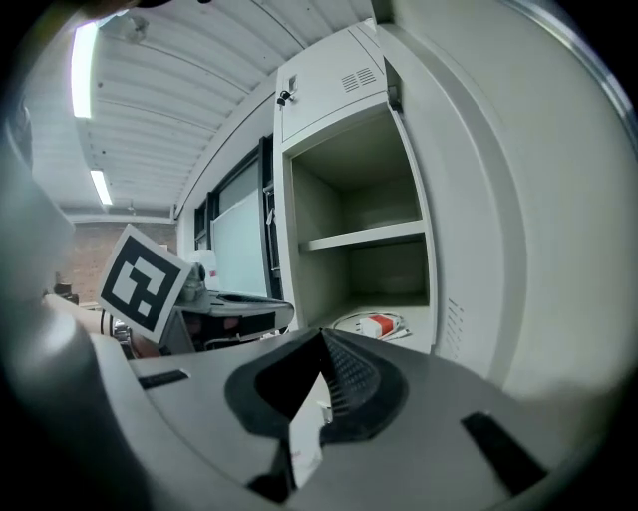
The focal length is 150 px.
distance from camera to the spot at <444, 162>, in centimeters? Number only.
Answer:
10
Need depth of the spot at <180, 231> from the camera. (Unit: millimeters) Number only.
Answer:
2774
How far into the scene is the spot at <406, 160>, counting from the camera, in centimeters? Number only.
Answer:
39
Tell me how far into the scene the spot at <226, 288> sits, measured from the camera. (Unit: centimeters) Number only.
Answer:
219
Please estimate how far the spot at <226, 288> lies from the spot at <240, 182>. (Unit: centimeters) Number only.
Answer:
169
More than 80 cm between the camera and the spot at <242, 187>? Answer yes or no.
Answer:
Yes
